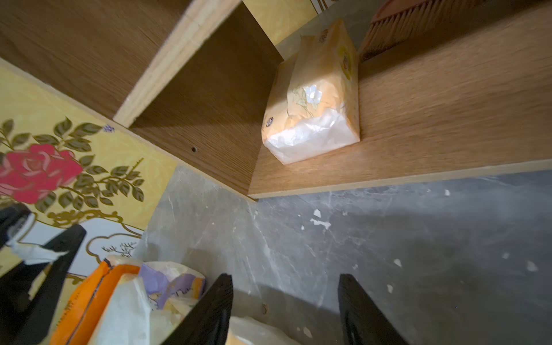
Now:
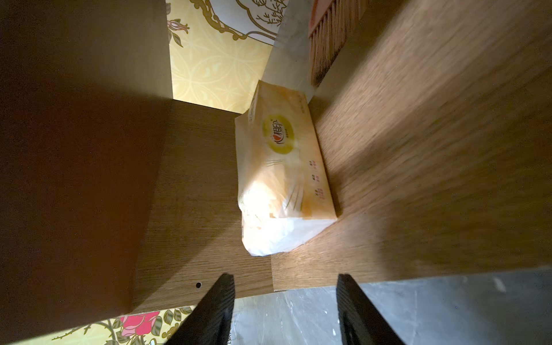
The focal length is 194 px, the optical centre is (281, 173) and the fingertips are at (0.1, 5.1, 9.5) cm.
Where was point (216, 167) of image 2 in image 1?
[239, 68]
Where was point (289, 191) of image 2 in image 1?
[345, 101]
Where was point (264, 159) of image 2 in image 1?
[336, 70]
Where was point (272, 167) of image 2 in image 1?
[340, 78]
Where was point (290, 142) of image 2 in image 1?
[349, 74]
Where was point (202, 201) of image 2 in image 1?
[220, 87]
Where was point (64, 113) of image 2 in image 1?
out of view
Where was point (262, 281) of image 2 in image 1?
[241, 183]
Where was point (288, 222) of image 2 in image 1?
[337, 118]
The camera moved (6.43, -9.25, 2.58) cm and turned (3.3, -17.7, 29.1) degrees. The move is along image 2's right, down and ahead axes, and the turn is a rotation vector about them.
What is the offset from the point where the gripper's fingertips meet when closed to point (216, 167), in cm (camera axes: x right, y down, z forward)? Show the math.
In image 1: (239, 68)
Lens distortion: small, but non-square pixels can throw off triangulation
Depth by eye ≈ 28.4 cm
Right of the camera = (x - centre x) * depth / focal length = (216 - 281) * 28.4 / 194 = -9.5 cm
Down from the camera = (y - centre y) * depth / focal length = (167 - 173) * 28.4 / 194 = -0.9 cm
Offset = (right, down, depth) - fingertips = (-9.5, -0.9, 28.4) - (0.1, 5.1, 9.5) = (-9.6, -6.0, 18.9) cm
Between the fingers? no
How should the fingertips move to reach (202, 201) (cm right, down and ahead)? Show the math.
In image 1: (220, 87)
Lens distortion: small, but non-square pixels can throw off triangulation
Depth by eye ≈ 25.4 cm
Right of the camera ≈ -10.4 cm
Down from the camera ≈ 3.5 cm
Offset = (right, down, depth) - fingertips = (-10.4, 3.5, 25.4) - (0.1, 5.1, 9.5) = (-10.5, -1.6, 15.9) cm
Between the fingers? no
